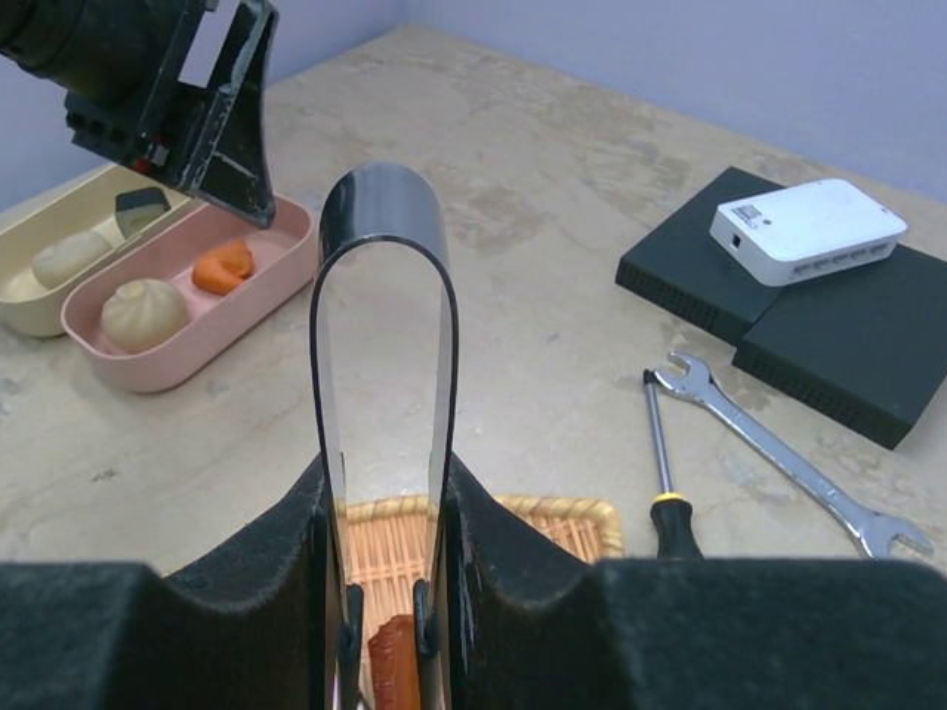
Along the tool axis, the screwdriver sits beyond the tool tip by 9.2 cm.
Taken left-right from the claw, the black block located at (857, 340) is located 28.7 cm to the right.
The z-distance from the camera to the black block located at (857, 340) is 39.3 cm.
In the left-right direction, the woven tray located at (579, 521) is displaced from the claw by 9.1 cm to the right.
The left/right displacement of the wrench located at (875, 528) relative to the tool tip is 25.4 cm to the right.
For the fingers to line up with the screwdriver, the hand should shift 14.5 cm to the right.
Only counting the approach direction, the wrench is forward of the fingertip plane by 8.3 cm.
